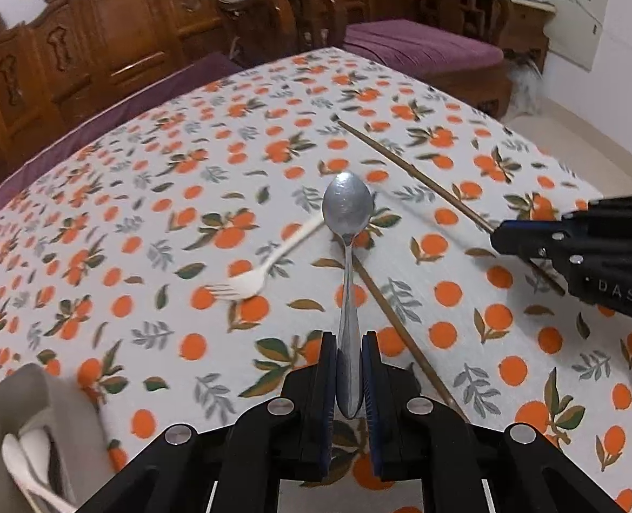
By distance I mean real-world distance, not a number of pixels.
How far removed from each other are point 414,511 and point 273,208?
25.3cm

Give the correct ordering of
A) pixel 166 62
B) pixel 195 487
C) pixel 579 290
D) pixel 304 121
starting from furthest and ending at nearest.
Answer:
pixel 166 62
pixel 304 121
pixel 579 290
pixel 195 487

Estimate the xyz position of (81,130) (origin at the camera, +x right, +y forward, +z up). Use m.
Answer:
(-0.744, 0.796, 0.387)

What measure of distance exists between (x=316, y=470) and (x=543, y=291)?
0.221m

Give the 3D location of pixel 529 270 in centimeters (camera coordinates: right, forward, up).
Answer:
(16.4, 21.9, -1.0)

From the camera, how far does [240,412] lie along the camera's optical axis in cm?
18.4

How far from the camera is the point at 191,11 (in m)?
0.853

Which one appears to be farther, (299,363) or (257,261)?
(257,261)

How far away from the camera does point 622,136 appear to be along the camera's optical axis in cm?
97.3

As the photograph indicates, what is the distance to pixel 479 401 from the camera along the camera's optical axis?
16.8 cm

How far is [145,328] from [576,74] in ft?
6.035

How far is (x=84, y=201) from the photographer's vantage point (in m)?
0.349

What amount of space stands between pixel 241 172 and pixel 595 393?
0.365m

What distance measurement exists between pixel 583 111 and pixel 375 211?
1648 mm

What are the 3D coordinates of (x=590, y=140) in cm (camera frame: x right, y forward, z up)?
(133.6, 115.0, 58.9)

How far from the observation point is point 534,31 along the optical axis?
39.76 inches

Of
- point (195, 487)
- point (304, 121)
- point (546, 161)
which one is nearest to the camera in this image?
point (195, 487)

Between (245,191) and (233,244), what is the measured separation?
67mm

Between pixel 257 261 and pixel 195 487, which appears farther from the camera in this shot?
pixel 257 261

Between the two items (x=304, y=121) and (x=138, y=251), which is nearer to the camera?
(x=138, y=251)

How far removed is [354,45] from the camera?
31.34 inches

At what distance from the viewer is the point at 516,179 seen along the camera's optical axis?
0.285 metres

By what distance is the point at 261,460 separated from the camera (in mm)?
62
